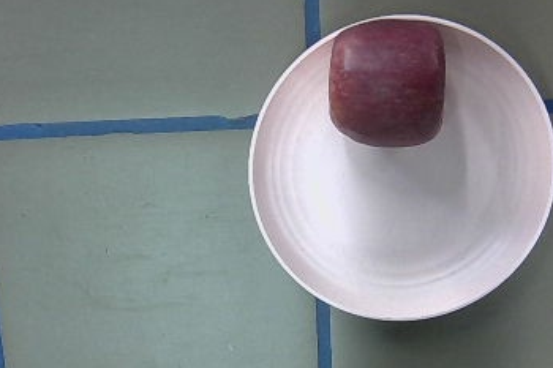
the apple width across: 64 millimetres
